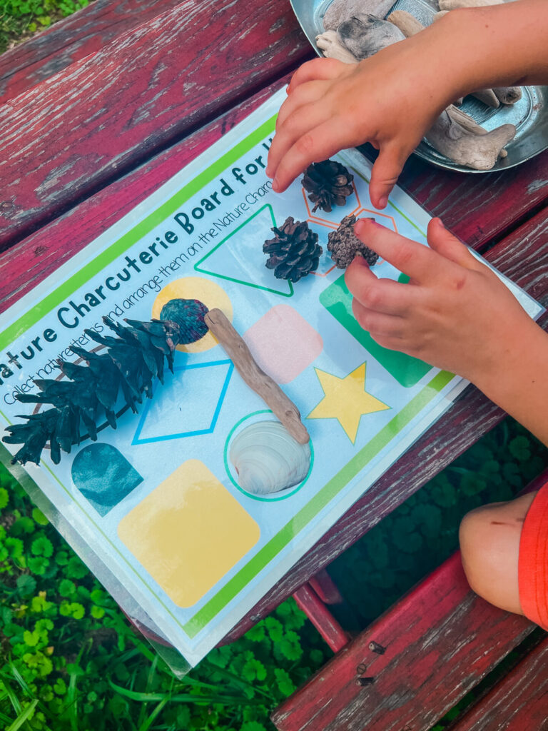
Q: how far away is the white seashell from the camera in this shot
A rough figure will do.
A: 36 cm
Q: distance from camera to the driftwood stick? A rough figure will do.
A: 37 cm
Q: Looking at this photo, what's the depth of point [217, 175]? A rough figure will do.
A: 40 cm
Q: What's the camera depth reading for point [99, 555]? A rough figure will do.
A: 36 cm
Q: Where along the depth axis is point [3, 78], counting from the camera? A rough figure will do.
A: 40 cm
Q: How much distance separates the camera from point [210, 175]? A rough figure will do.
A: 40 cm
